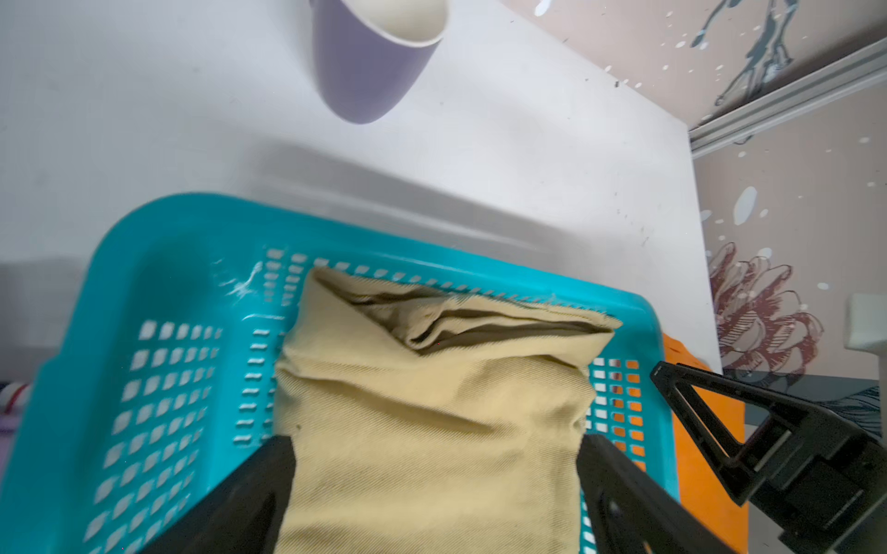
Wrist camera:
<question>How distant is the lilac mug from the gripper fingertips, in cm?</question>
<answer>About 20.0 centimetres.</answer>
